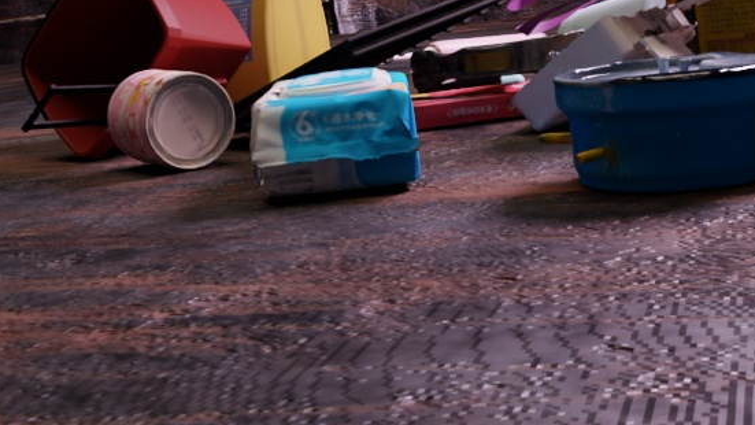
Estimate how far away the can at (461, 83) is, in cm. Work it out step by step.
Opposite edges: (412, 84), (499, 74)
Physical size: about 7.9 cm
Size in pixels = sqrt((499 - 412)^2 + (84 - 74)^2) = 88 px
Focal length: about 1260 px
Distance from the camera = focal length * physical size / size in pixels = 1260 * 7.9 / 88 = 113.1 cm
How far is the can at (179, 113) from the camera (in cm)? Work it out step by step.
Opposite edges: (107, 119), (235, 119)
Physical size: about 8.9 cm
Size in pixels = 235 - 107 = 128 px
Distance from the camera = focal length * physical size / size in pixels = 1260 * 8.9 / 128 = 87.6 cm
